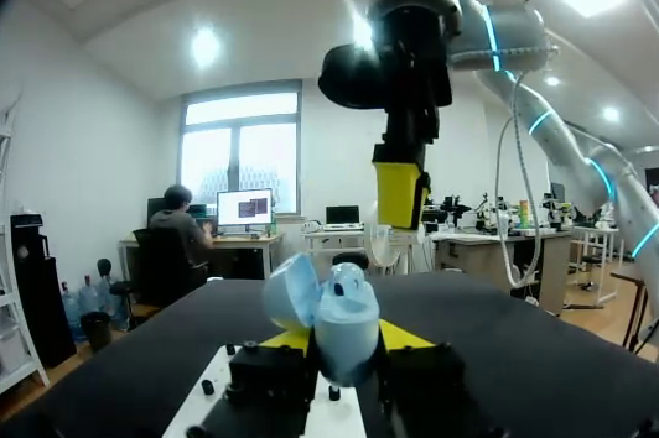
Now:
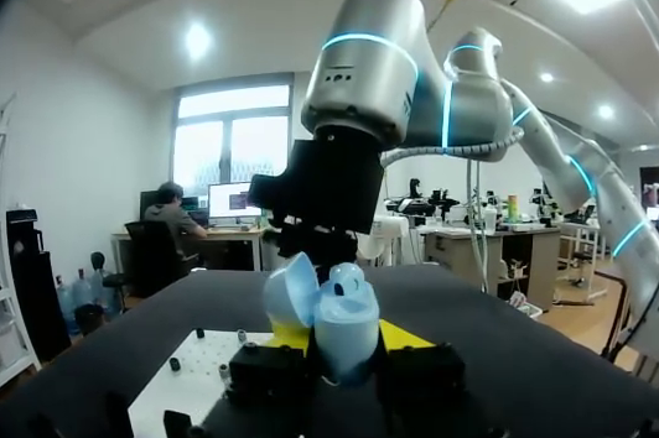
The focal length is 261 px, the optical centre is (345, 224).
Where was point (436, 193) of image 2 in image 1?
[448, 199]
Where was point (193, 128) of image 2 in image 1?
[201, 135]
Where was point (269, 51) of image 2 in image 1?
[277, 57]
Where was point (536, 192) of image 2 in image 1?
[547, 197]
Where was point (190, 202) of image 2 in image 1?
[198, 209]
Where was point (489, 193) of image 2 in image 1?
[499, 199]
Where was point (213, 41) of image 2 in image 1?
[222, 47]
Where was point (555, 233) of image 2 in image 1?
[565, 237]
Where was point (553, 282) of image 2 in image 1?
[563, 287]
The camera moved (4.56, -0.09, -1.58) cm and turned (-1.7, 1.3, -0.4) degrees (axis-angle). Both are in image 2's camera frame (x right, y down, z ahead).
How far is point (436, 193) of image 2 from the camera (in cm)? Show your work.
In image 1: (448, 199)
Lens distortion: small
Corrected for the turn = (448, 199) rotated by (1.7, -1.3, 0.4) degrees = (442, 192)
Parallax in x = 442 - 436 = 6 px, too small to triangulate
Depth ≈ 178.9 cm
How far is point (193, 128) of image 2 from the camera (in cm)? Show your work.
In image 1: (201, 135)
Lens distortion: too large to triangulate
Depth ≈ 271.9 cm
